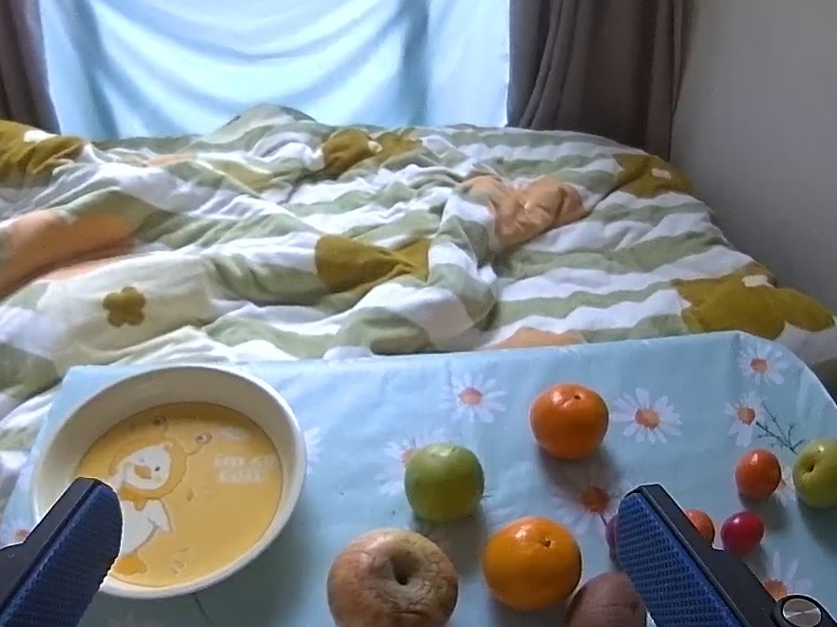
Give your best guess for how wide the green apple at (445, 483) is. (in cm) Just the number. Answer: 5.1
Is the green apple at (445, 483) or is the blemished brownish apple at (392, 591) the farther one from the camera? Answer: green apple
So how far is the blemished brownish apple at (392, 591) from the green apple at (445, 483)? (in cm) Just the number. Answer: 9.1
